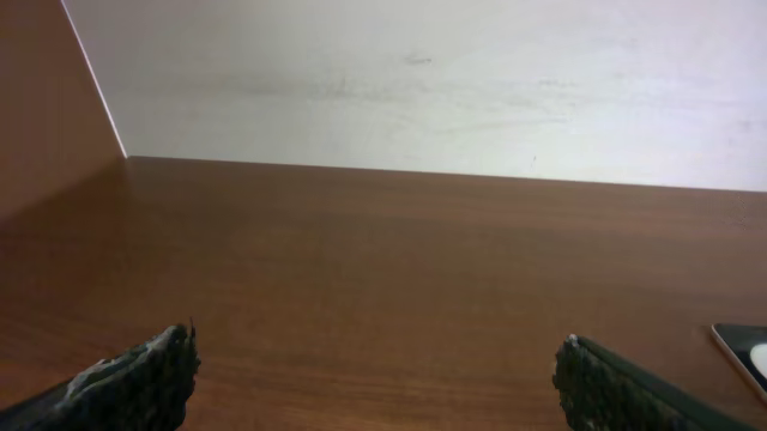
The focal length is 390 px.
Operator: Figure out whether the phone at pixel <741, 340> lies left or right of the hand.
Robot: Right.
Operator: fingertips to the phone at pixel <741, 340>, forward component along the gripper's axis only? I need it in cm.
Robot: Approx. 17.1 centimetres.
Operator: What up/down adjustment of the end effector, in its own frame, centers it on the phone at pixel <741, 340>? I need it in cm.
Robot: Down 16.0 centimetres.
